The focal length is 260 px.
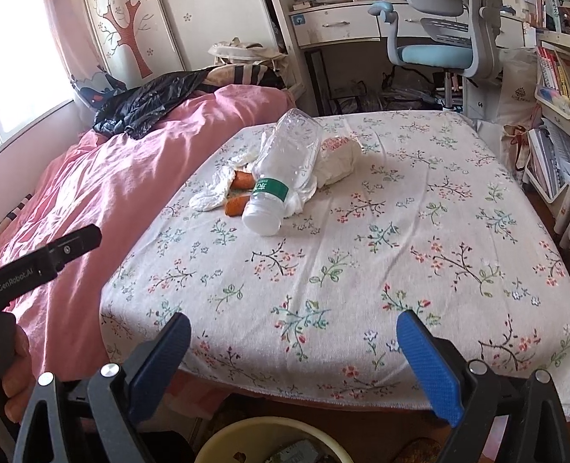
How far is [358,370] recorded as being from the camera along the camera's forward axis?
15.0cm

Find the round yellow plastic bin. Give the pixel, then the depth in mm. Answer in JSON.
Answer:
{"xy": [217, 459], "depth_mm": 257}

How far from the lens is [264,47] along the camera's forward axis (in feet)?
3.538

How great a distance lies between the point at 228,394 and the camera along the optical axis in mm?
422

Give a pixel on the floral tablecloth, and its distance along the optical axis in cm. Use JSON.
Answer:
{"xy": [378, 277], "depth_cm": 19.7}

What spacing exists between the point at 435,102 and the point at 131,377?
1755 mm

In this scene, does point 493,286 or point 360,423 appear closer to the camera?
point 493,286

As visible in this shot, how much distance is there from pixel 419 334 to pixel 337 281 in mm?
122

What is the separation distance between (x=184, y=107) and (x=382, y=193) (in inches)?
27.71

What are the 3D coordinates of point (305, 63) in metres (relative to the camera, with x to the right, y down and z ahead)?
(0.099, -0.876, 1.159)

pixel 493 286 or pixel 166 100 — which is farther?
pixel 166 100

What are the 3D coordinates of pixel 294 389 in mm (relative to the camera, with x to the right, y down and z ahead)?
(7, 127, 185)

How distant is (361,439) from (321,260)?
0.442 metres

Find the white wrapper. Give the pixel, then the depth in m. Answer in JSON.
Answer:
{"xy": [338, 159], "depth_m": 0.309}

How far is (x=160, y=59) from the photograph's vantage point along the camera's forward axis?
120.1 cm

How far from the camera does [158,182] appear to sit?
42.2 cm

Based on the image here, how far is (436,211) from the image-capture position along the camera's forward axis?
0.759 ft

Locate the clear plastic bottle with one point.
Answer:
(282, 174)

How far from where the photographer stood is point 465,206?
22.7cm

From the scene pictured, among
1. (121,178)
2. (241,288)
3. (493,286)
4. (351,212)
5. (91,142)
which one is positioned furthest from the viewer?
(91,142)

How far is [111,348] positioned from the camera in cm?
25.7
